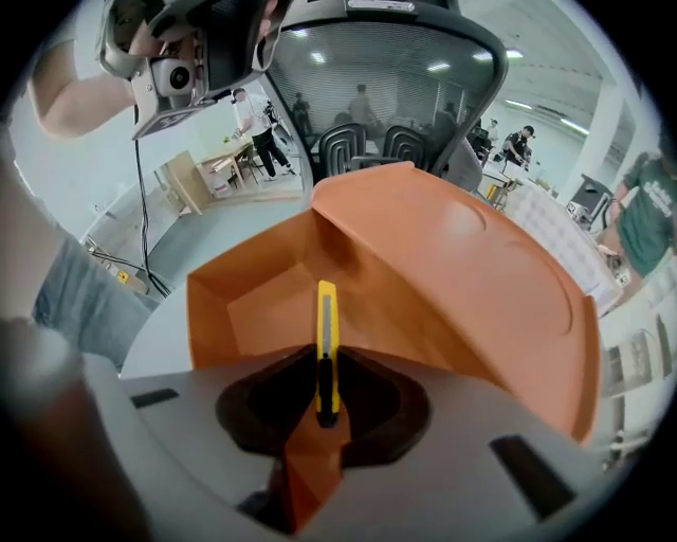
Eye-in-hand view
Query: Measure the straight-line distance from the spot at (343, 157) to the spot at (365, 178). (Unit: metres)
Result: 0.341 metres
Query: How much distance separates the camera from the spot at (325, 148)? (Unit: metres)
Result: 0.371 metres
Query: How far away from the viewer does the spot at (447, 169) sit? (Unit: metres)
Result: 0.430 metres
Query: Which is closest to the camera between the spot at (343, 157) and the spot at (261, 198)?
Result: the spot at (343, 157)
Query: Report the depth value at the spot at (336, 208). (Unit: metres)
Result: 0.117 metres
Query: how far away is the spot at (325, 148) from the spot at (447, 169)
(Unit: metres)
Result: 0.427 metres
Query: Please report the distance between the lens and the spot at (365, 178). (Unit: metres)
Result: 0.130 metres
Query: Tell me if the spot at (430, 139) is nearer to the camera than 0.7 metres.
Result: yes
